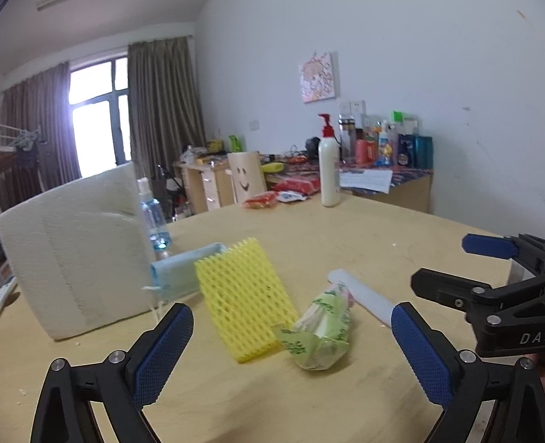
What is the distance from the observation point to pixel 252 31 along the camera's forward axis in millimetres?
1732

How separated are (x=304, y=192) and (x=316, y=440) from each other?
0.546 m

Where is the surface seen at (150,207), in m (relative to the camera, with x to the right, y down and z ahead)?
(-0.209, -0.025, 0.384)

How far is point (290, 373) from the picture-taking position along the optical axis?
0.518 ft

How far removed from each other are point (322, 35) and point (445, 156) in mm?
1022

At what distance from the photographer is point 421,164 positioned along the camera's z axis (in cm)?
89.9

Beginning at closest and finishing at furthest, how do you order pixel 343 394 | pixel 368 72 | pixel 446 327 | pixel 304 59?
pixel 343 394, pixel 446 327, pixel 368 72, pixel 304 59

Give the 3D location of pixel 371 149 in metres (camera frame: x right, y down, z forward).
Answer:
(0.465, -0.345, 1.064)

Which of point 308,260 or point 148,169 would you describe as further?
point 148,169

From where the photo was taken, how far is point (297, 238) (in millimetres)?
384

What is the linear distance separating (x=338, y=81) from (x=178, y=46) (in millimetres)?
3164

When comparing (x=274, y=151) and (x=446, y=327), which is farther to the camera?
(x=274, y=151)

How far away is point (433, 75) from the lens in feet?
2.452

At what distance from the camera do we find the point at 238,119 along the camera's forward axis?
2.391 metres

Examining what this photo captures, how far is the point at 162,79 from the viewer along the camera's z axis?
293.9 centimetres

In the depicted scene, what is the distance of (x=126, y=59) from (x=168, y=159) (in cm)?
187.5

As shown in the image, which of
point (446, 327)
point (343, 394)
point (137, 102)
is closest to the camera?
point (343, 394)

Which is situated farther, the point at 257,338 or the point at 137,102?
the point at 137,102

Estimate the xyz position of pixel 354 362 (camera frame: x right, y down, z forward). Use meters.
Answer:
(0.061, 0.107, 0.157)

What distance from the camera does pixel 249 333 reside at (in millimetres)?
182

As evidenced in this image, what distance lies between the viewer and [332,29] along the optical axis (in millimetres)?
1089

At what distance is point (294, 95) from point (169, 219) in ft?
7.664

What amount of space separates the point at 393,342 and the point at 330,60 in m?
1.484
